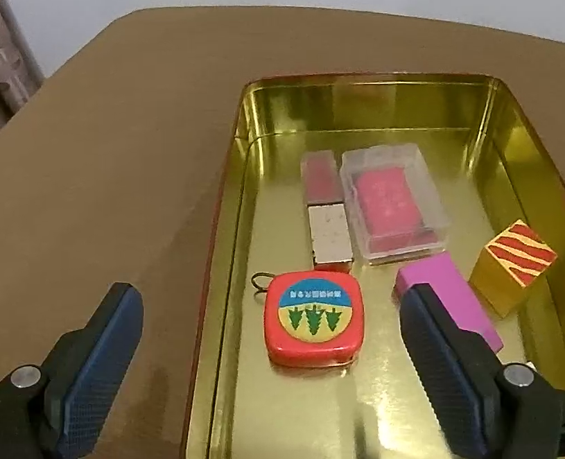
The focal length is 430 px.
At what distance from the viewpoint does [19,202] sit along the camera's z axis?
29.0cm

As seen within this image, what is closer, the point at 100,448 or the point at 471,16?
the point at 100,448

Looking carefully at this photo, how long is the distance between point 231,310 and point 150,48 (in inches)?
12.72

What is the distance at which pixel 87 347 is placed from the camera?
8.4 cm

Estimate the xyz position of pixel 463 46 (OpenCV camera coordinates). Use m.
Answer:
(0.175, -0.168, 0.353)

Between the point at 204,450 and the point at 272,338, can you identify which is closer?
the point at 204,450

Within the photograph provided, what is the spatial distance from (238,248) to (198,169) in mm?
80

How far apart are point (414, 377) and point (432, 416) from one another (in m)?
0.02

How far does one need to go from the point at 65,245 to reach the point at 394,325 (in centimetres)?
21.1

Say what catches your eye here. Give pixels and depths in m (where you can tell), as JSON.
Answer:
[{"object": "red card", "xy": [394, 202], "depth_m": 0.233}, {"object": "red-and-silver bar", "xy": [325, 212], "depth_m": 0.229}, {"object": "pink block", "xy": [453, 302]}, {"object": "striped gold cube", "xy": [516, 264], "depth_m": 0.185}, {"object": "red square tape measure", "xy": [315, 316], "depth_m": 0.193}]

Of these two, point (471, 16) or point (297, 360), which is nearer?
point (297, 360)

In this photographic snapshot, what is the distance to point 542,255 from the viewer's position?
18.5 centimetres

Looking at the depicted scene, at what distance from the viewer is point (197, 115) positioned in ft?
1.07

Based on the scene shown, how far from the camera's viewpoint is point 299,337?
0.19 metres

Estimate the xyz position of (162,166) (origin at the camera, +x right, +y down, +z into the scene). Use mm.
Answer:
(-86, -44, 296)

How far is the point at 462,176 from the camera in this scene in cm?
25.9

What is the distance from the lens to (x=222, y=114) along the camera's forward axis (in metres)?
0.33

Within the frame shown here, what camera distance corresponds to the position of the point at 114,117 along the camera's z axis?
0.34m
